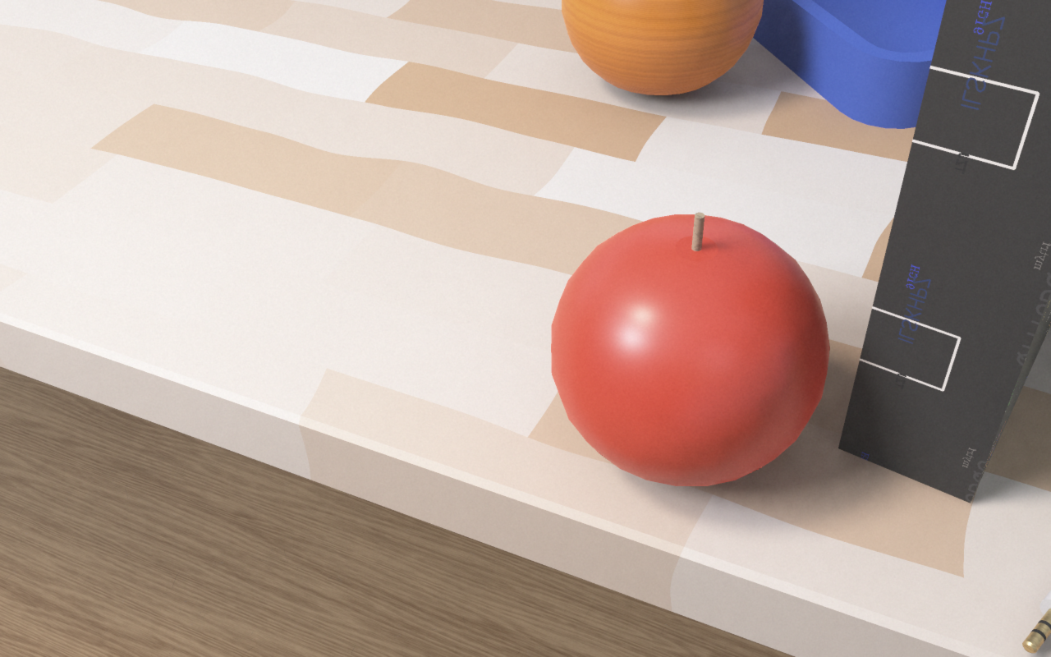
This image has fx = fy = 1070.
what is distance between pixel <360, 118> and pixel <423, 528>
A) 0.910 metres B) 1.941 metres C) 4.143 metres
A
Give me the difference in range between pixel <901, 48> and pixel <659, 6>, the first being farther.
A) 0.072 metres B) 0.046 metres C) 0.114 metres
A
Any idea how far pixel <673, 408> is from pixel <901, 48>?
A) 0.548 metres B) 0.300 metres
B
Estimate depth: pixel <673, 408>.
A) 0.581 metres B) 0.174 metres C) 0.388 metres D) 0.260 metres
D
Can you tell how far pixel <943, 316> is from the camera?
A) 0.485 metres B) 0.263 metres C) 0.894 metres D) 1.647 metres
B
Which is farther away in this picture, pixel <360, 118> or pixel <423, 528>?
A) pixel <423, 528> B) pixel <360, 118>
A
So is pixel <974, 88> further from the camera than 0.5 metres, would you say?
A) Yes B) No
B
